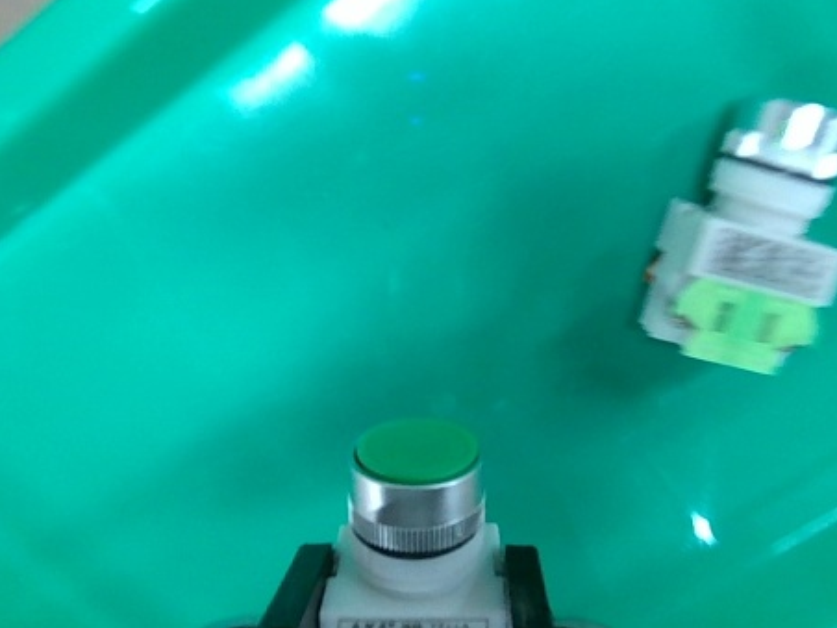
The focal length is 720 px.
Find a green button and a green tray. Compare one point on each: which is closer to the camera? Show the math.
Green button: pixel (408, 451), depth ≈ 14.2 cm
Green tray: pixel (330, 167), depth ≈ 18.5 cm
Comparison: 14.2 < 18.5
Closer to the camera: green button
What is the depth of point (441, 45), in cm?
17.5
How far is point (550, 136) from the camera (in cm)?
18.4
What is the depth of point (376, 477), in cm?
13.3
